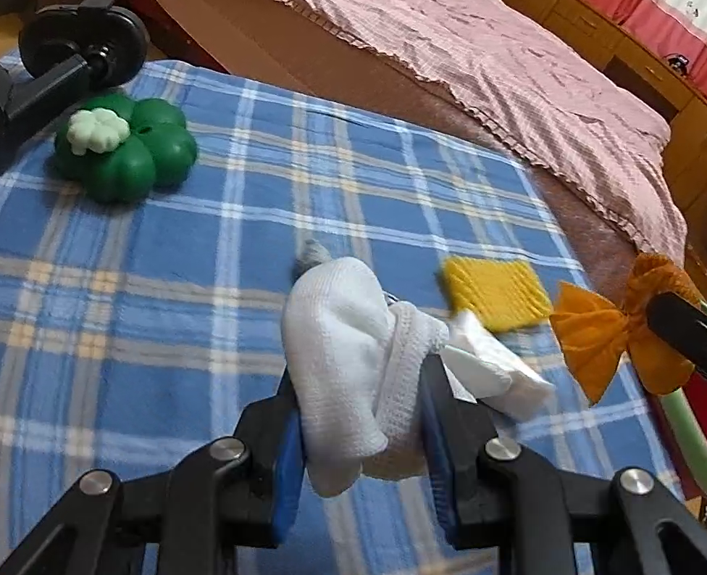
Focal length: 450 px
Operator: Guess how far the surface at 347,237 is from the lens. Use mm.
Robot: 294 mm
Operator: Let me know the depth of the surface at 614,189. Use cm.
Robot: 72.7 cm
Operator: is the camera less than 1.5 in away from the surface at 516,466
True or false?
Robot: false
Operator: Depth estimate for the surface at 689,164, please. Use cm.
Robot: 215.9 cm
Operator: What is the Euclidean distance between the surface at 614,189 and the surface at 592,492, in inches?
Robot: 32.5 in
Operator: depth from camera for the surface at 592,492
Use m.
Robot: 0.070 m
